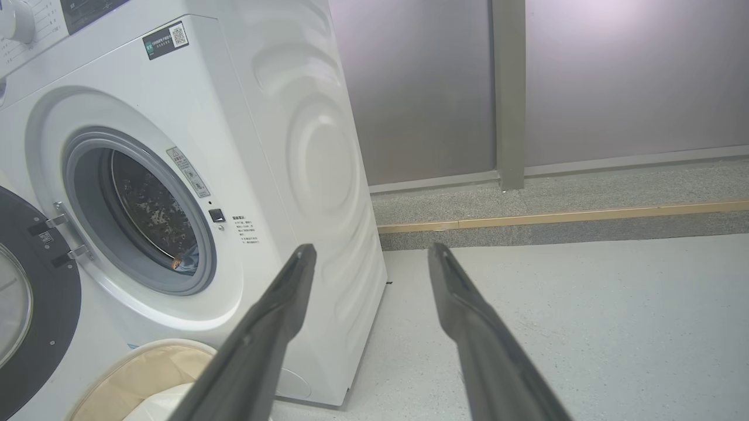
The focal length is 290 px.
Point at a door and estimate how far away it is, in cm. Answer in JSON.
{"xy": [52, 304], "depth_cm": 52.2}
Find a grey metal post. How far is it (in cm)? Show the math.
Location: (508, 88)
Edges: (494, 96), (525, 95)
Apparent span = √((525 − 494)² + (96 − 95)²) = 31 px
Physical span ≈ 10.9 cm
Depth = focal length × physical span ÷ apparent span = 290 × 10.9 ÷ 31 = 102.0 cm
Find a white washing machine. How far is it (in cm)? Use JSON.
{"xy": [315, 145], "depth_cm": 55.3}
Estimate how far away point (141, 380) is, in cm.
60.1
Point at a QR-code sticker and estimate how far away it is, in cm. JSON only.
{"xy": [167, 40], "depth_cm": 32.7}
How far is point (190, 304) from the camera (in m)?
0.589
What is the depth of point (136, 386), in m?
0.591
